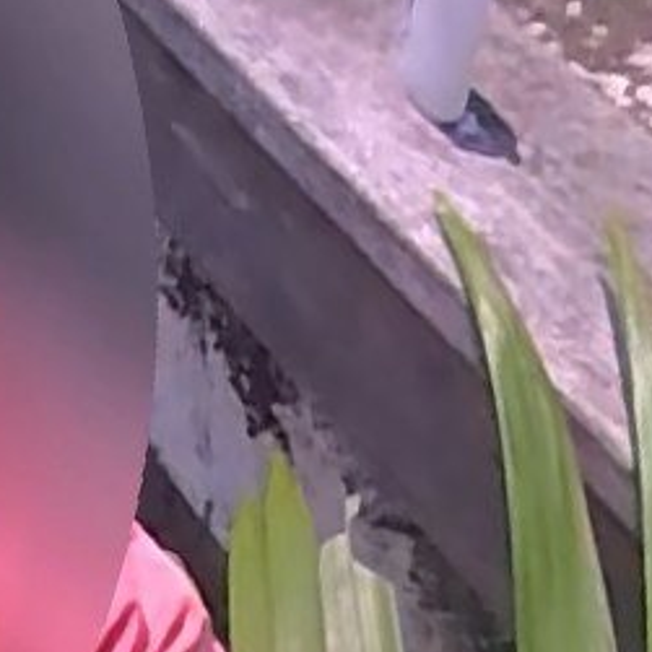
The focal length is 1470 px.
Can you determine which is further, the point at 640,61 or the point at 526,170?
the point at 640,61

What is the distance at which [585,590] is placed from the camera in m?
0.331

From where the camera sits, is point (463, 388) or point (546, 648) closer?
point (546, 648)

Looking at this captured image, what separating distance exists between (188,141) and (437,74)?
10.3cm

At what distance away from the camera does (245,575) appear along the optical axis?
0.458m

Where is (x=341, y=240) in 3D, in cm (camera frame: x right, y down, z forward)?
(0.4, -2.4, 41.6)

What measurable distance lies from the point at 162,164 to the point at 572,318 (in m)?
0.196

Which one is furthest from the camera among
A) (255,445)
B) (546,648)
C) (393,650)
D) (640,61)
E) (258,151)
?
(255,445)

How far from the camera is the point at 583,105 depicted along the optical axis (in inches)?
16.35

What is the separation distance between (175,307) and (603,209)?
0.809 ft

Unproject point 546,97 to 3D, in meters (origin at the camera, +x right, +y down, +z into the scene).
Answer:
(0.060, -0.062, 0.418)

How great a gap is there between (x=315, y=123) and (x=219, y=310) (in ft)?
0.570

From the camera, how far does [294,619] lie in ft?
1.399

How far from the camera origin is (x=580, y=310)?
0.374 metres

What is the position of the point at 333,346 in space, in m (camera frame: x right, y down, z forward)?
(0.002, 0.007, 0.462)

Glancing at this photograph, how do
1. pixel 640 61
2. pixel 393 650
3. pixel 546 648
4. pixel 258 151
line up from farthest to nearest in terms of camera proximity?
pixel 640 61 > pixel 258 151 > pixel 393 650 > pixel 546 648

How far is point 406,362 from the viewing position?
1.403ft

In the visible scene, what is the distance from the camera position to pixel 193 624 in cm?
34.9

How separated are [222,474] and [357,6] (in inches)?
9.97

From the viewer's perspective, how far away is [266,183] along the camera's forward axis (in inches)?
17.28

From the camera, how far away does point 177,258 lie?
1.908ft

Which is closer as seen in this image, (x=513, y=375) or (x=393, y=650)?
(x=513, y=375)

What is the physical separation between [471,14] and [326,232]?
70 millimetres
